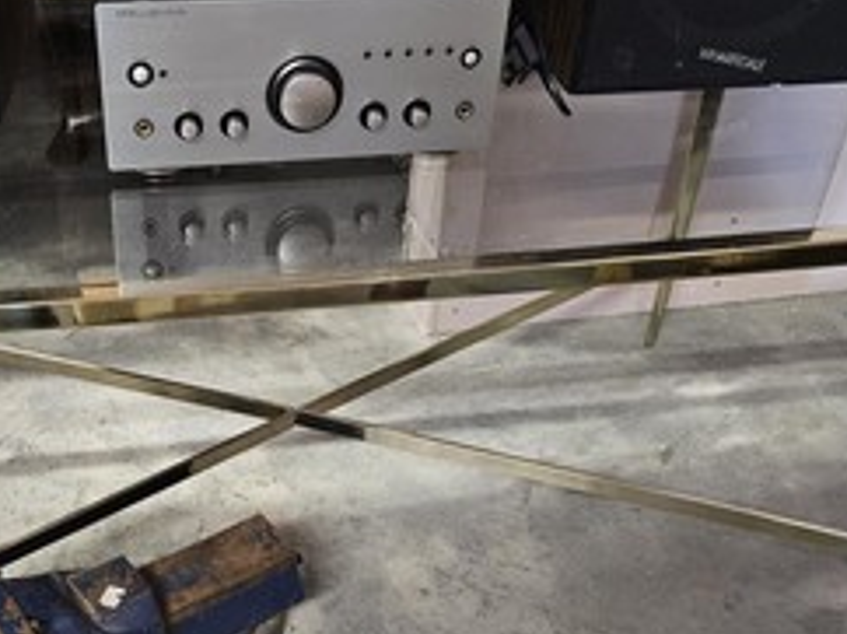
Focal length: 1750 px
* **depth reading for the amplifier at pixel (299, 75):** 1027 mm.
* **depth reading for the point at (736, 450):** 1551 mm.
* **depth reading for the point at (194, 50):** 1013 mm.
* **depth reading for the point at (232, 222):** 1034 mm.
* **depth reading for the point at (176, 204):** 1049 mm.
* **Euclidean distance the amplifier at pixel (299, 75) to the point at (176, 204):** 106 mm.
* **real distance the point at (232, 222) to the point at (194, 50):** 101 mm.
